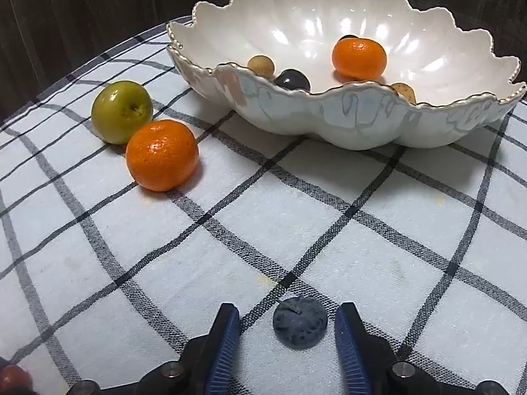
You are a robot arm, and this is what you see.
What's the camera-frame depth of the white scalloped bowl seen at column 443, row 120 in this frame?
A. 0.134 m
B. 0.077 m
A
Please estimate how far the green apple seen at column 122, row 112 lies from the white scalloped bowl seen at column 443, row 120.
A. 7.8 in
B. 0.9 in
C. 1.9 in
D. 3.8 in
A
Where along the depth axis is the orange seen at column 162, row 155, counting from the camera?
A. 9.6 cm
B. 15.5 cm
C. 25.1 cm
B
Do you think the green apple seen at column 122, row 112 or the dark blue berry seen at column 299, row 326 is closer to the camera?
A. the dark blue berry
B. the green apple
A
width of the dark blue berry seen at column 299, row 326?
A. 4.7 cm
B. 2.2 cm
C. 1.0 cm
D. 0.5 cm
B
